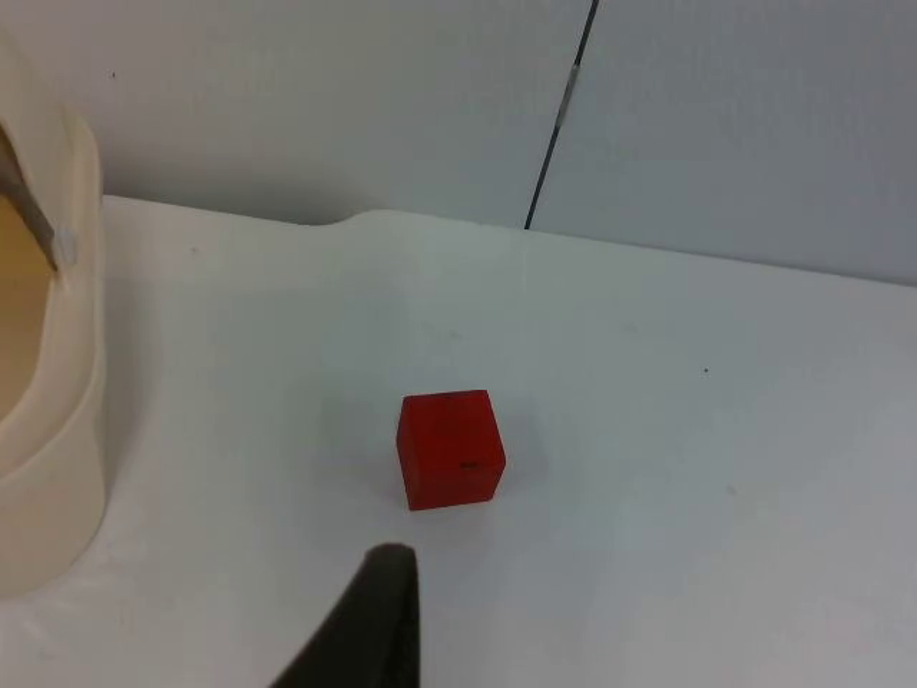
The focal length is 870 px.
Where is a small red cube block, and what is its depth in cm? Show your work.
Position in the image: (450, 447)
Edges: (443, 393), (458, 504)
Apparent span = sqrt((458 - 443)^2 + (504 - 393)^2) = 112 px
Physical span ≈ 6.5 cm
Depth = focal length * physical span / apparent span = 870 * 6.5 / 112 = 50.5 cm
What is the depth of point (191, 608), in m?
0.454
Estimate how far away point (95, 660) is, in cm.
43.2
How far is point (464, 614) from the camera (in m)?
0.474
